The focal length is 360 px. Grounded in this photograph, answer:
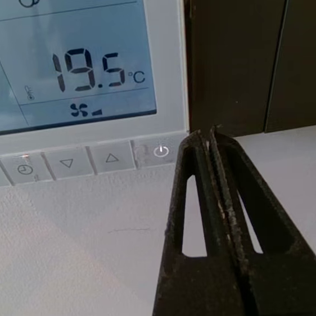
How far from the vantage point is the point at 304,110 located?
0.459 feet

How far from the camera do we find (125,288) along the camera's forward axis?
0.737ft

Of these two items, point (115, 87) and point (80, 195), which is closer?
point (115, 87)

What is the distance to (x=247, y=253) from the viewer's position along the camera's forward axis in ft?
0.267

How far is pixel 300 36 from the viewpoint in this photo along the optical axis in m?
0.118

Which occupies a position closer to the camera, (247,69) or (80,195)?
(247,69)

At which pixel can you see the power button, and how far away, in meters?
[160,150], 0.137 meters

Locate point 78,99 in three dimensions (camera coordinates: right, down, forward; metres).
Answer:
(-0.026, -0.019, 0.118)

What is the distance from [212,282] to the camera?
0.077m

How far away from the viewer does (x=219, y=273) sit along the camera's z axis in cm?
7.9

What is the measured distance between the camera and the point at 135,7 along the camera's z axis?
0.329 ft

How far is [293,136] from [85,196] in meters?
0.100

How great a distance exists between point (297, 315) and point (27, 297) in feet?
0.631

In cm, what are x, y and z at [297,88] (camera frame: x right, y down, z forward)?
(5.1, -2.5, 13.2)

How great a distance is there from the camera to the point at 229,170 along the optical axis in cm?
10.8

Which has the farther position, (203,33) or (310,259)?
(203,33)

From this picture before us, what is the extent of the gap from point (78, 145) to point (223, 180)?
56 millimetres

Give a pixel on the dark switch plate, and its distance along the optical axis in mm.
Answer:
[303, 41], 119 mm

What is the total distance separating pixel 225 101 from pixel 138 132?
1.32 inches
